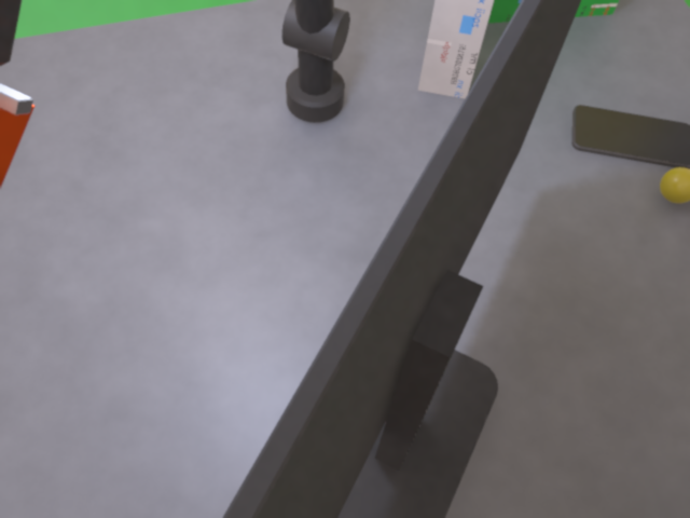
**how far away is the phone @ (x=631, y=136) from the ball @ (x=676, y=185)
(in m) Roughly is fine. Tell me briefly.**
~0.10 meters

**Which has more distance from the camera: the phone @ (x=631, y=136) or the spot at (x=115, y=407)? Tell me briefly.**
The phone @ (x=631, y=136) is more distant.

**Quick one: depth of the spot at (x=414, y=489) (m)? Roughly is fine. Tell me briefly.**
Roughly 0.65 meters.

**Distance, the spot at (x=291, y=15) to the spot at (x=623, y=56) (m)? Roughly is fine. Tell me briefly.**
Close to 0.47 meters.

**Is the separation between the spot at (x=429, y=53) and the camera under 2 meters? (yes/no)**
Yes.

